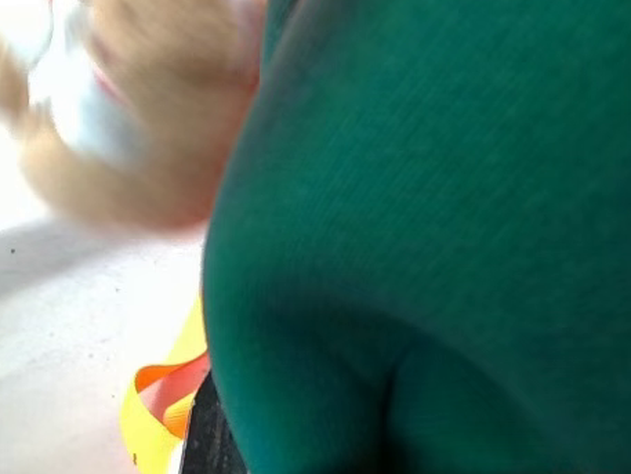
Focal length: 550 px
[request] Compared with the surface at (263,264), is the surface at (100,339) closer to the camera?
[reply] No.
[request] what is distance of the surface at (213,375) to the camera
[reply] Approx. 6.3 cm.
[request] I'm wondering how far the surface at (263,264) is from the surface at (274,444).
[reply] Approx. 2.0 cm.
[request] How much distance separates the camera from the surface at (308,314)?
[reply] Approx. 5.6 cm.
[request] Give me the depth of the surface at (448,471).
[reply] Approx. 6.3 cm.
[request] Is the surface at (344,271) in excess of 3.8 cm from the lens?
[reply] Yes.
